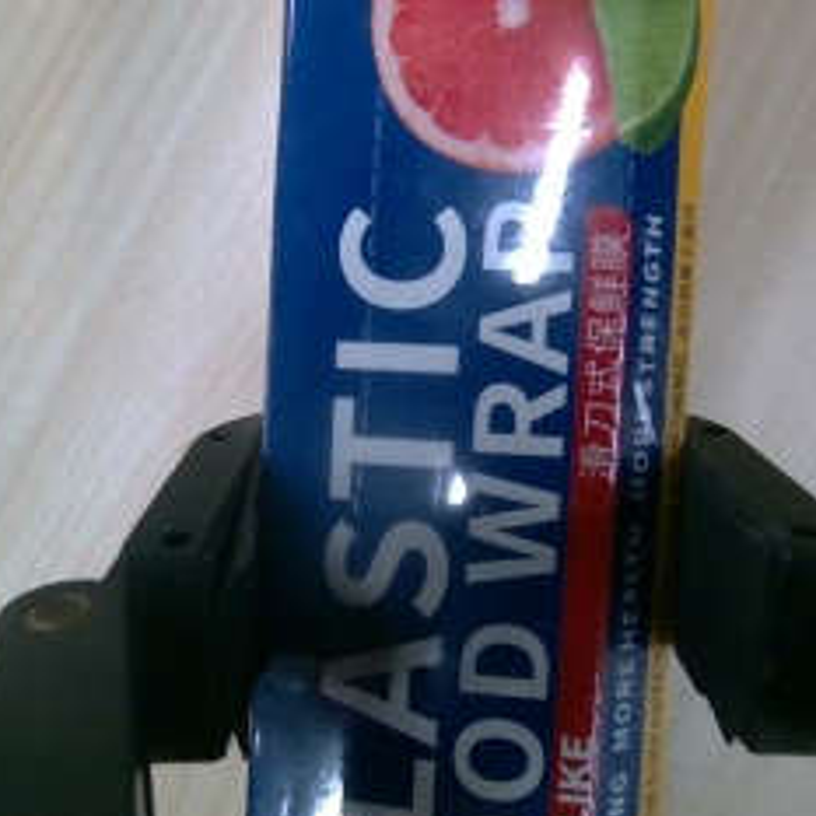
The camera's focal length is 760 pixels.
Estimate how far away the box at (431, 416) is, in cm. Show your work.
Actual size ≈ 4.2 cm
Edge pixels: (267, 407), (680, 432)
Size in pixels = √((680 − 267)² + (432 − 407)²) = 414 px
Depth = focal length × actual size / size in pixels = 760 × 4.2 / 414 = 7.7 cm
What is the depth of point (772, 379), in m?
0.150
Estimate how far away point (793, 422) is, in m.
0.151
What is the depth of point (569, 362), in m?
0.073
